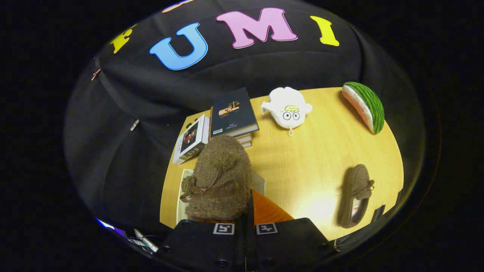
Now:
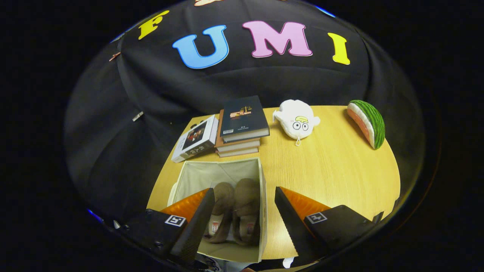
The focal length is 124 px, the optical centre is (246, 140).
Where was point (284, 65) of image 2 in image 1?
[269, 52]
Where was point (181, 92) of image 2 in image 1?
[170, 95]
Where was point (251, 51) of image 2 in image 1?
[231, 43]
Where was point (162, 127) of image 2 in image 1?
[160, 130]
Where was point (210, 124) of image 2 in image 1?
[201, 124]
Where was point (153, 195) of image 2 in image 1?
[163, 199]
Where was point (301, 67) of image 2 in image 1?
[287, 52]
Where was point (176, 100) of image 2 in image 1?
[167, 103]
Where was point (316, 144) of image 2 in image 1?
[310, 133]
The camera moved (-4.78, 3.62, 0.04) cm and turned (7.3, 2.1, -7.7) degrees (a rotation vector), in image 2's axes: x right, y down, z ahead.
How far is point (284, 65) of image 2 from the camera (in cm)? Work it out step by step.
Same point in image 1: (269, 52)
Lens distortion: too large to triangulate
Depth by eye ≈ 53.7 cm
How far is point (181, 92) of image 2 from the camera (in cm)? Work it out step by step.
Same point in image 1: (170, 95)
Lens distortion: too large to triangulate
Depth by eye ≈ 64.8 cm
